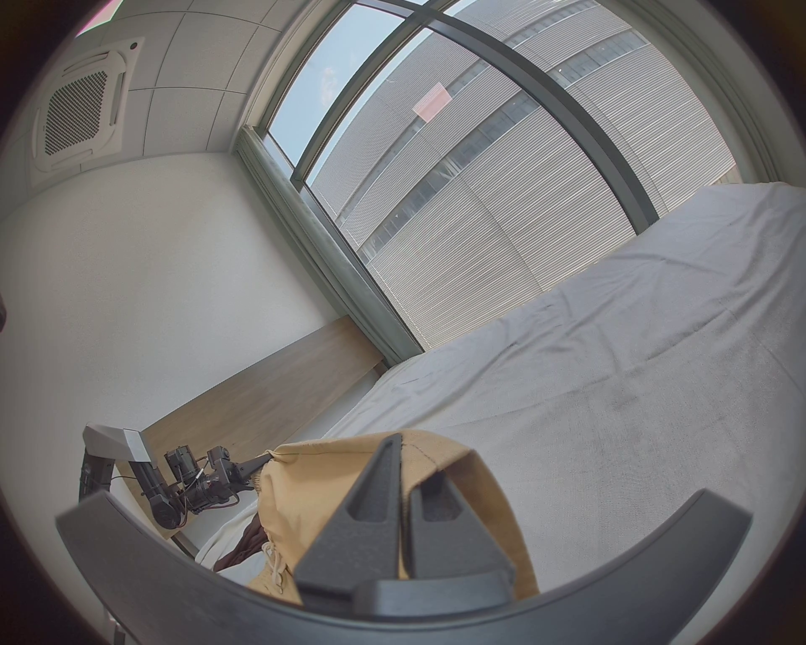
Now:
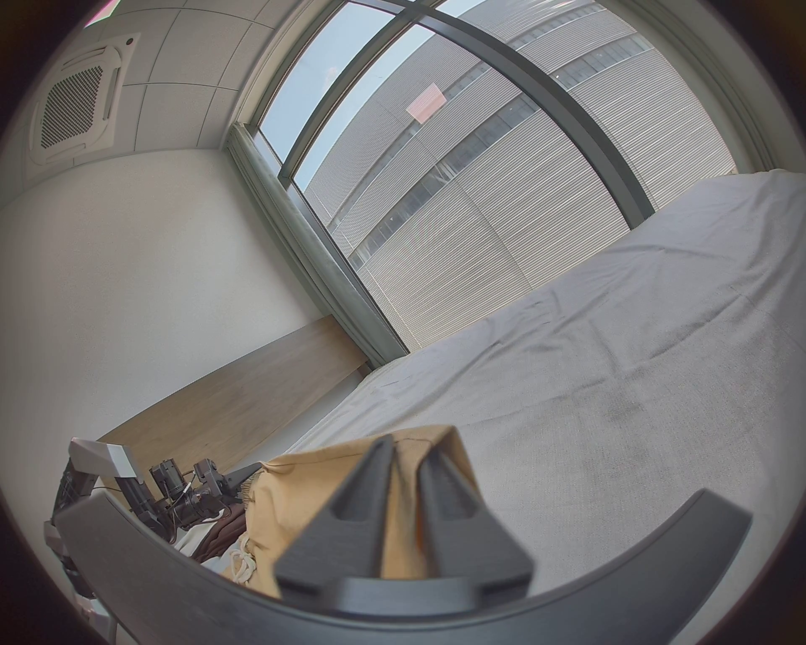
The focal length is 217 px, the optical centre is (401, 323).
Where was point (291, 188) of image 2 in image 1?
[304, 191]
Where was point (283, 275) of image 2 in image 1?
[299, 277]
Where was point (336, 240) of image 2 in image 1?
[347, 240]
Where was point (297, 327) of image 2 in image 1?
[315, 328]
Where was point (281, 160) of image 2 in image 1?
[293, 164]
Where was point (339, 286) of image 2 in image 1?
[356, 287]
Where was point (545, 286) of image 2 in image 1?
[555, 289]
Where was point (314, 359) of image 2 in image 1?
[333, 358]
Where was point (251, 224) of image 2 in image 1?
[265, 227]
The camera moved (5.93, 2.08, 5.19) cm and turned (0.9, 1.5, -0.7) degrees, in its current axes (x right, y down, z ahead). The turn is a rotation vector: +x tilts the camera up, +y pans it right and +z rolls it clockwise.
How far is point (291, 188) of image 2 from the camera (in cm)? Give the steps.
Match in image 1: (304, 191)
Lens distortion: too large to triangulate
Estimated depth ≈ 138.0 cm
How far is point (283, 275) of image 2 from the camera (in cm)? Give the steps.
Match in image 1: (299, 277)
Lens distortion: too large to triangulate
Estimated depth ≈ 136.7 cm
